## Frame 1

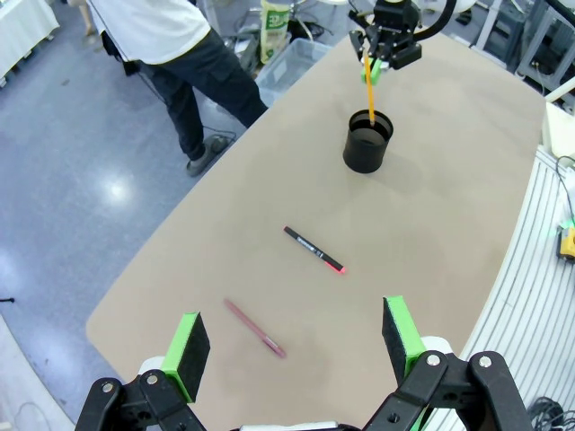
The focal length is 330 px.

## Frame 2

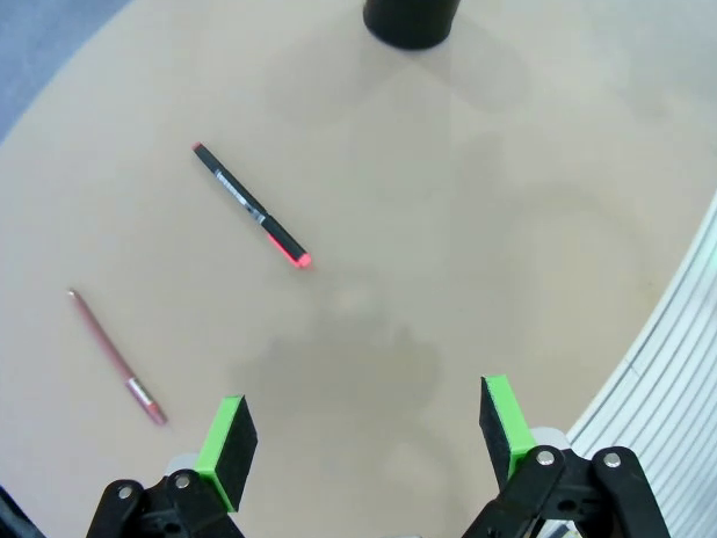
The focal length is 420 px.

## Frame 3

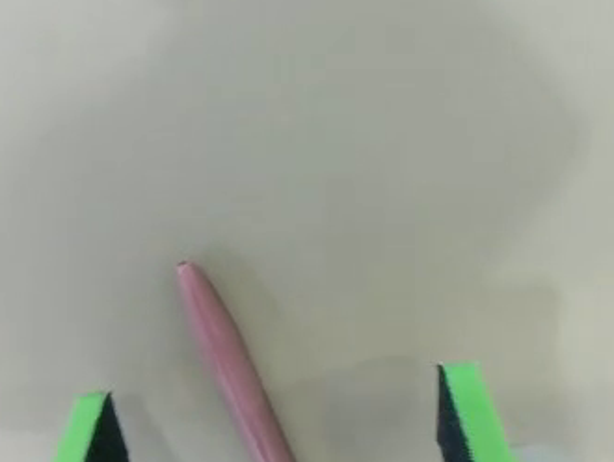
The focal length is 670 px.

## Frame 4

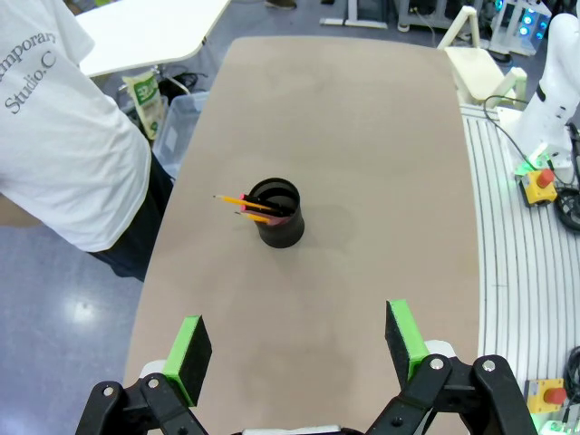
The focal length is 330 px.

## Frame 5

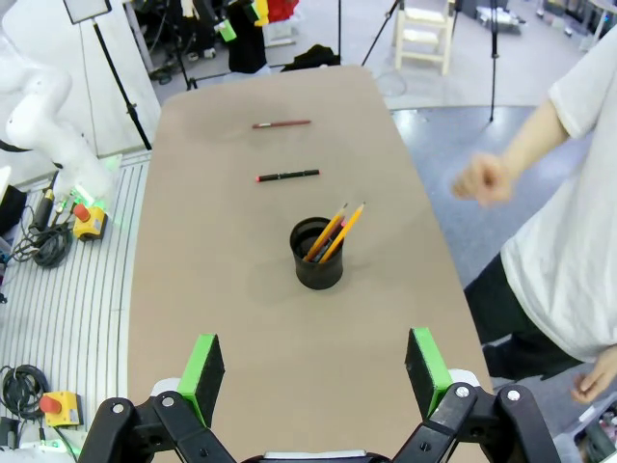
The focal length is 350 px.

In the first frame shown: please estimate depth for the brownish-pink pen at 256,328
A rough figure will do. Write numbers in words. fifty-three centimetres
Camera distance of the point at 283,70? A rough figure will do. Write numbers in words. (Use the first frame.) one hundred ninety-three centimetres
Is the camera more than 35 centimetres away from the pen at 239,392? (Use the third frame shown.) no
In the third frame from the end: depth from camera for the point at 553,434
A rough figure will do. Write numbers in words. seventeen centimetres
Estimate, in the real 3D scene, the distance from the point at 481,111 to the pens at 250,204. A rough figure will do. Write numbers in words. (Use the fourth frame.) seventy-seven centimetres
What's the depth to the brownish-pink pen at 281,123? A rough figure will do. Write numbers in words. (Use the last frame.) eighty-one centimetres
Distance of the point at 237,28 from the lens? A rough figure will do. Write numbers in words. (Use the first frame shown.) two hundred twenty-two centimetres
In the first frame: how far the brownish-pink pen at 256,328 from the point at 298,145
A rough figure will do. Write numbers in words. thirty-eight centimetres
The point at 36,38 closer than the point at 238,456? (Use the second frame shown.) no
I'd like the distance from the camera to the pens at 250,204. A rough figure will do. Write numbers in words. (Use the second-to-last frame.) forty-nine centimetres
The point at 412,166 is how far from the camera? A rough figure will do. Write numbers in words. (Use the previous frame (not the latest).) sixty-one centimetres
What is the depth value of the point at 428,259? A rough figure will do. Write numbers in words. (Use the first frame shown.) fifty-seven centimetres
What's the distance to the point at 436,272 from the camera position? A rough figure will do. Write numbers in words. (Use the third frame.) fifteen centimetres
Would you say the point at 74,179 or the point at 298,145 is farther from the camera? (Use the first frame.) the point at 74,179
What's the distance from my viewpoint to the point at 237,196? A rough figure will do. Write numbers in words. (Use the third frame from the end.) fourteen centimetres
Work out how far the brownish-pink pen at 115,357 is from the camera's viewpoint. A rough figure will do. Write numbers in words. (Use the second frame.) thirty-one centimetres
